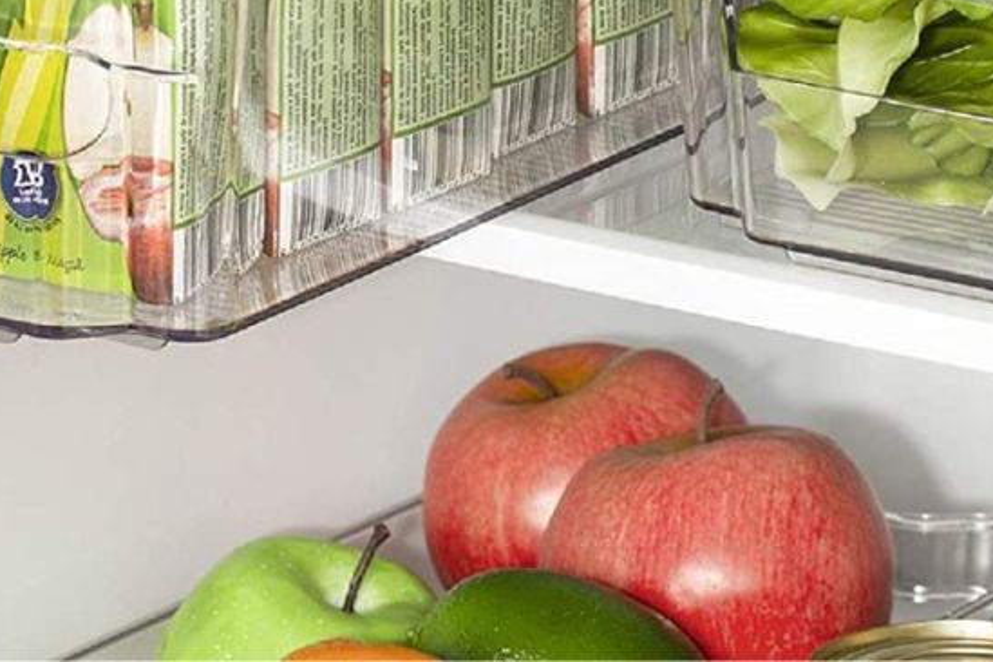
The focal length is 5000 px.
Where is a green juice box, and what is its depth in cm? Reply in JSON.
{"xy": [113, 40], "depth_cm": 98.9}
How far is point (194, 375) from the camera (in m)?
1.22
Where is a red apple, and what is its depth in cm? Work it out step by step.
Location: (545, 444)
Edges: (427, 525), (675, 355)
Apparent size = √((675 − 427)² + (525 − 355)²) = 301 px
Physical size ≈ 7.3 cm
Distance = focal length × physical size / apparent size = 5000 × 7.3 / 301 = 121.3 cm
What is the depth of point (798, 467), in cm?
116.5
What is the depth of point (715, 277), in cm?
104.3
